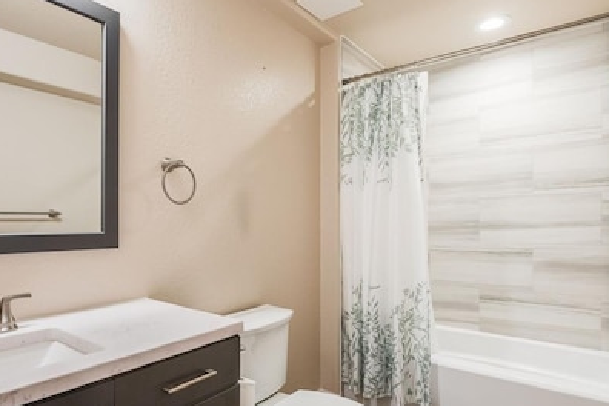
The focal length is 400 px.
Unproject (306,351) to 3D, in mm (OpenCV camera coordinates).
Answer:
(-3, 910, 2415)

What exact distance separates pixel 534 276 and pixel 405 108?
1.39 metres

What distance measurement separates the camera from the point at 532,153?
2.74 m

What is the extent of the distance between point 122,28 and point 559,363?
292 centimetres

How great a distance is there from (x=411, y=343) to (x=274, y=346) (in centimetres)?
83

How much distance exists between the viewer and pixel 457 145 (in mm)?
2994

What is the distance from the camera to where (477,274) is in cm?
287

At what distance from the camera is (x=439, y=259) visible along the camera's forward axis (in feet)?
9.85

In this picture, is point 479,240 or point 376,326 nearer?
point 376,326

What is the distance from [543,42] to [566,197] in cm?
98

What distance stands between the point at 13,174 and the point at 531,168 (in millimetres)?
2818

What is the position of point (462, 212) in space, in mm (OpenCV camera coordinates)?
(1070, 77, 2943)

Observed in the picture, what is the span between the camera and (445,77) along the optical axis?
3.06 metres

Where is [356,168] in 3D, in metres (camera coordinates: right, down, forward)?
(0.28, -0.20, 2.40)

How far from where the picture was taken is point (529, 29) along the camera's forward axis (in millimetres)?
2593

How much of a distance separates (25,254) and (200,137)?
33.6 inches

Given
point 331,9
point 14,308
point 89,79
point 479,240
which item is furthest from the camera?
point 479,240

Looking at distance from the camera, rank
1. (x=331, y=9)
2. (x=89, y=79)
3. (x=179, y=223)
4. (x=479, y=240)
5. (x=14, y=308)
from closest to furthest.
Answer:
1. (x=14, y=308)
2. (x=89, y=79)
3. (x=179, y=223)
4. (x=331, y=9)
5. (x=479, y=240)

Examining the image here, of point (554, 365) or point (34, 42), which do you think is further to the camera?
point (554, 365)

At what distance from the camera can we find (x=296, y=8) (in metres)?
2.18

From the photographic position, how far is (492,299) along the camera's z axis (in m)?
2.81

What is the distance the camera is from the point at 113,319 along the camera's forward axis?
1.16 metres
